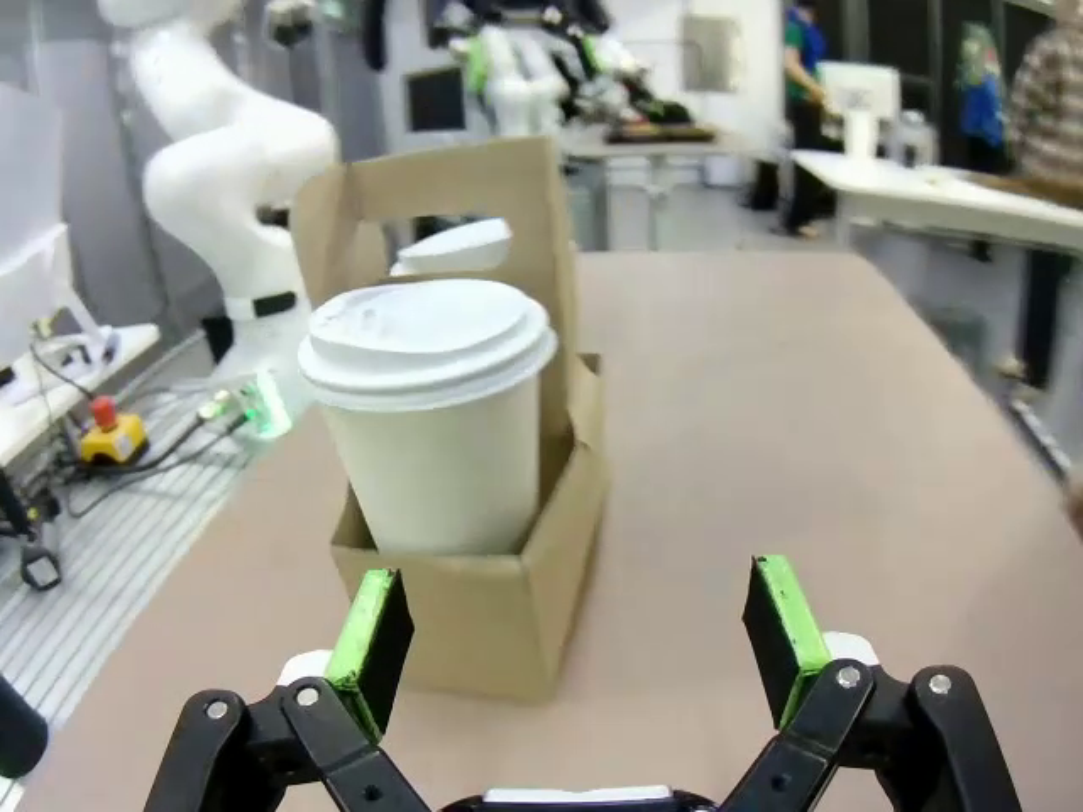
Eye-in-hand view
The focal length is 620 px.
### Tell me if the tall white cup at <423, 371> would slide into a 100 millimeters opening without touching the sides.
yes

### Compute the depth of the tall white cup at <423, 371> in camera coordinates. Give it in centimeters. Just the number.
17.7

